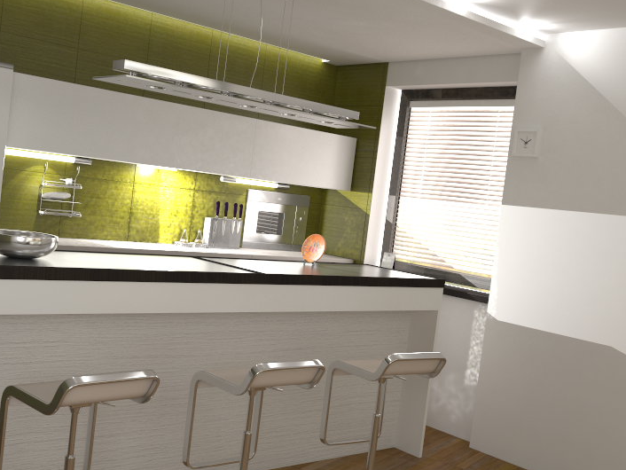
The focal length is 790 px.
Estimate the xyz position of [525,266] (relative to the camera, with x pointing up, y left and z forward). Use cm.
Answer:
(-20, -136, 516)

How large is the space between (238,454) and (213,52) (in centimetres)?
297

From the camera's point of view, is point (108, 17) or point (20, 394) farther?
point (108, 17)

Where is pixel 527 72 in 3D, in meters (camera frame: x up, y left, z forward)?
(1.06, -1.39, 5.22)

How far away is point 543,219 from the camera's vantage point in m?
5.08

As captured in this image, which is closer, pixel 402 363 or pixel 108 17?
pixel 402 363

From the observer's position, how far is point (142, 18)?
17.5 feet

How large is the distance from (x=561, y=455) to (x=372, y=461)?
1501mm

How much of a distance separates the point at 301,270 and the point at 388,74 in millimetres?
2403

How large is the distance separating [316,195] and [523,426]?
2.54 m

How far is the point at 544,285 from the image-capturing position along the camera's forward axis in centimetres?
505

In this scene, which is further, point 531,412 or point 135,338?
point 531,412

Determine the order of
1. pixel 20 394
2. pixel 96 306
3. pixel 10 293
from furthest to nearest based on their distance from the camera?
pixel 96 306 → pixel 10 293 → pixel 20 394

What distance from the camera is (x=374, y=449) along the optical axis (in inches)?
159

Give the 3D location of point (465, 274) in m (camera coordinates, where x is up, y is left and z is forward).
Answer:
(-0.29, -1.11, 5.81)

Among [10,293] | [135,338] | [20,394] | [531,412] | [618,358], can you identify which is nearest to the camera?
[20,394]

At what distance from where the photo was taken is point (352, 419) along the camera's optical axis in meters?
4.84

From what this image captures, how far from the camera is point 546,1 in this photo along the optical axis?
4383 mm

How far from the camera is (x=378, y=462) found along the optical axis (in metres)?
4.80

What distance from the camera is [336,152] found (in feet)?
20.6

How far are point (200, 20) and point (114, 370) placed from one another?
2.74 m

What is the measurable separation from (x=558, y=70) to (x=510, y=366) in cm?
191

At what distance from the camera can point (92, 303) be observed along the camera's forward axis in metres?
3.31
